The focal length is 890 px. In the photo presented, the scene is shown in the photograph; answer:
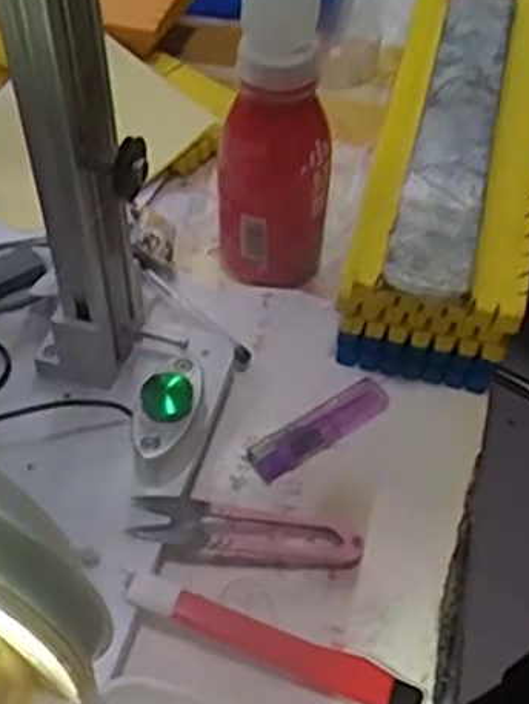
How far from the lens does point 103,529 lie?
38.2cm

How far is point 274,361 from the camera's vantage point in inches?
18.86

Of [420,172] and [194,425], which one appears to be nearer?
[194,425]

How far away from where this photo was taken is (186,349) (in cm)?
45.6

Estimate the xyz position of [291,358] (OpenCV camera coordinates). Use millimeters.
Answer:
(14, 4, 483)

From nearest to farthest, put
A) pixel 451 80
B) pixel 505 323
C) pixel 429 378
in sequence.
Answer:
pixel 505 323 → pixel 429 378 → pixel 451 80

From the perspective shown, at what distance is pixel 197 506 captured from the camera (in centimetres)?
39.8

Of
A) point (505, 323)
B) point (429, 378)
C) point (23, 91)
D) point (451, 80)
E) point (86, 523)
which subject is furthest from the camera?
point (451, 80)

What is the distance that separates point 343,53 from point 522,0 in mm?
124

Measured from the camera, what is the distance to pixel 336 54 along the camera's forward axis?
654 millimetres

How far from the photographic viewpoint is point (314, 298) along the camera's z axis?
1.678 feet

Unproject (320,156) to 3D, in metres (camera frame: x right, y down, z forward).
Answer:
(0.029, -0.102, 0.471)

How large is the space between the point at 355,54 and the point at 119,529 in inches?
17.05

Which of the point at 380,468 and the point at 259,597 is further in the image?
the point at 380,468

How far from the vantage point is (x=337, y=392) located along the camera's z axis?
46.7cm

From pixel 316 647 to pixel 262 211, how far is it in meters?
0.231

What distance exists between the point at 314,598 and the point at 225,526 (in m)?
0.051

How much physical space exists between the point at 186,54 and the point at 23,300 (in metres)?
0.309

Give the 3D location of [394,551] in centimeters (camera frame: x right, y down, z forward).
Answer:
(5.9, 9.2, 41.1)

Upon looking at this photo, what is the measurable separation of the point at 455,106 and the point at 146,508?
0.296m

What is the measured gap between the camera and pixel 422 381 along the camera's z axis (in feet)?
1.565

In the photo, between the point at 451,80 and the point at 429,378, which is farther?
the point at 451,80

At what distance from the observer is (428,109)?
516mm
